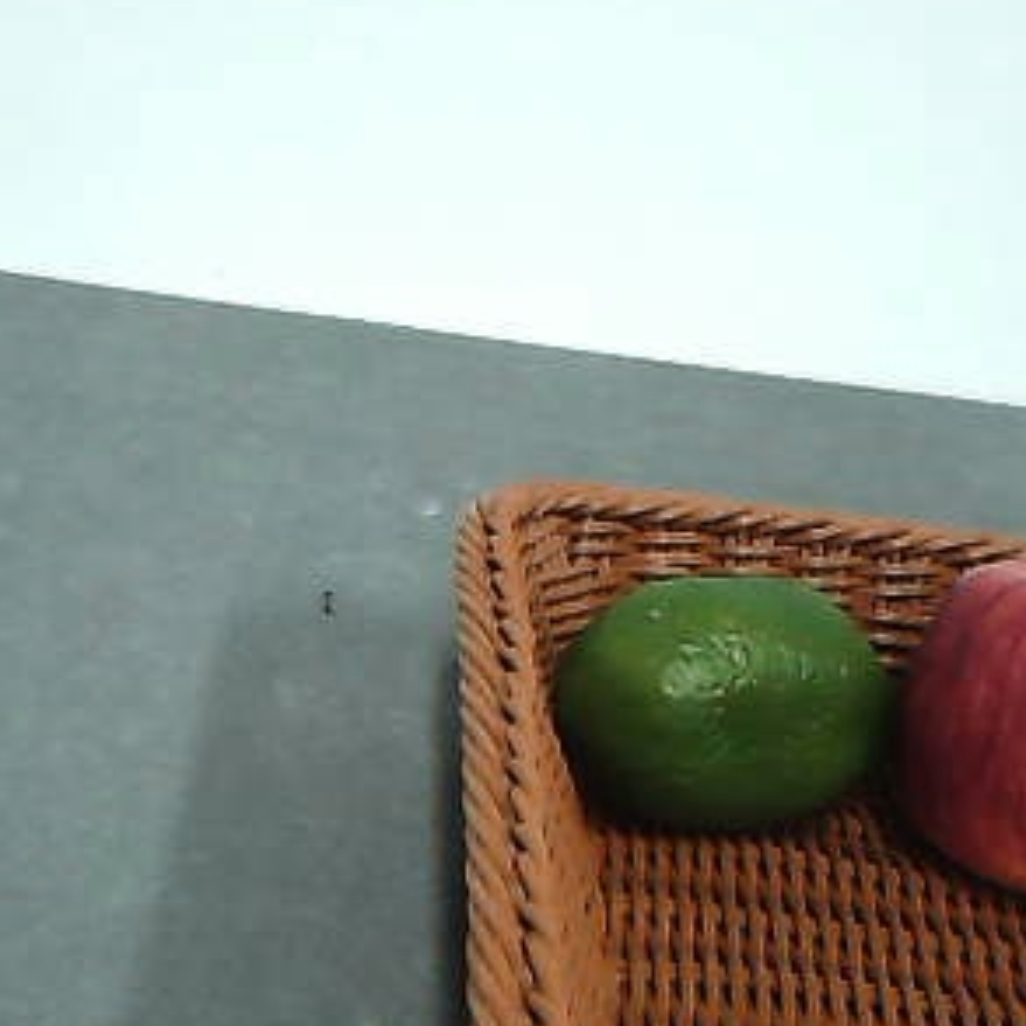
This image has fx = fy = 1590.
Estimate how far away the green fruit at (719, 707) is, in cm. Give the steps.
True size ~ 5.6 cm
Edges: (719, 576), (719, 824)
Size in the image = 824 - 576 = 248 px
Depth = focal length * true size / size in the image = 1590 * 5.6 / 248 = 35.9 cm
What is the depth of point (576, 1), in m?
0.658
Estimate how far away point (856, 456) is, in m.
0.653
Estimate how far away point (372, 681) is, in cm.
43.7
